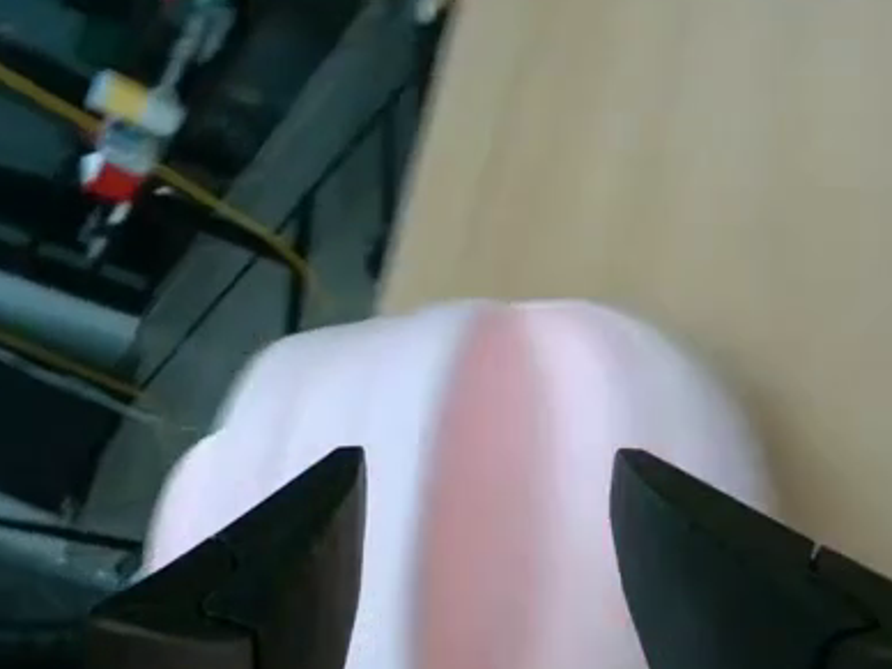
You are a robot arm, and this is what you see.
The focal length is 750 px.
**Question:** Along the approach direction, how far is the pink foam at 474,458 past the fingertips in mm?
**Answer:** 23 millimetres

